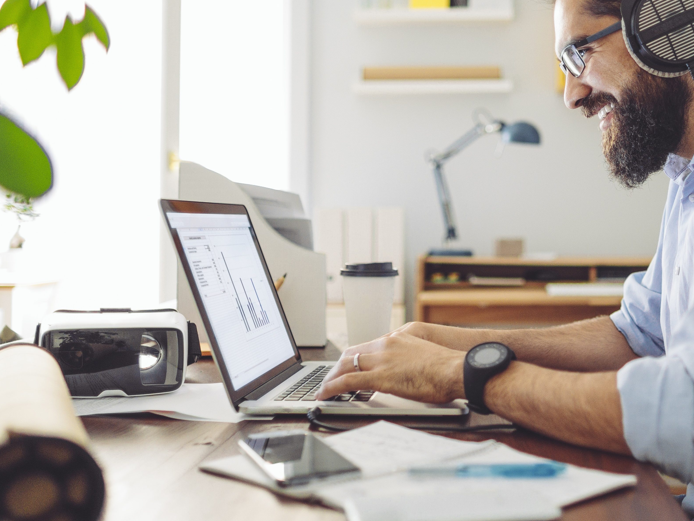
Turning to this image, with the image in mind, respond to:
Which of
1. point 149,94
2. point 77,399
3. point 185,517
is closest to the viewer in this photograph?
point 185,517

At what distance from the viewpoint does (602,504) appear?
629mm

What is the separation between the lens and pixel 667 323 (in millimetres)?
1175

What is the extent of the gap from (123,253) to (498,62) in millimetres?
1774

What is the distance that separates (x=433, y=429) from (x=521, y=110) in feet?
9.44

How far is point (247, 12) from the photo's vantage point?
3590 millimetres

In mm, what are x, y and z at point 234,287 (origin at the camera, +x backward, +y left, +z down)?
(-1180, 152, 36)

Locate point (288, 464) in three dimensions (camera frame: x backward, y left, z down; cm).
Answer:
(-73, 5, 18)

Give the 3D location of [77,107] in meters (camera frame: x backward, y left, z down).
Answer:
(-3.27, 1.00, -0.58)

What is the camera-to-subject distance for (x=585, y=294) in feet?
9.36

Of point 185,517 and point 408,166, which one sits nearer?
point 185,517

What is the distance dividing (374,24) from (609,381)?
313 cm

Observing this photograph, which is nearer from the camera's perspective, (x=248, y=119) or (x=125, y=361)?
(x=125, y=361)

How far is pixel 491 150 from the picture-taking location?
3.60 m

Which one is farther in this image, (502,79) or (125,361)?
(502,79)

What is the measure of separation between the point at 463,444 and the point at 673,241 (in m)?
0.60

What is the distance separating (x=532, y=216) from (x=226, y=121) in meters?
1.38

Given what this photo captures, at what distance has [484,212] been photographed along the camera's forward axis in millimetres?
3628

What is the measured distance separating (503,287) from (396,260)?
1.73ft

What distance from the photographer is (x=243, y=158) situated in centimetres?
351

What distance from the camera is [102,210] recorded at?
131 inches

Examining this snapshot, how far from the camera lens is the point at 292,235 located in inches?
71.5

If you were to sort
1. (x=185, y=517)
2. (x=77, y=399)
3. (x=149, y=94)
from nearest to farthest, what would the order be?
(x=185, y=517), (x=77, y=399), (x=149, y=94)
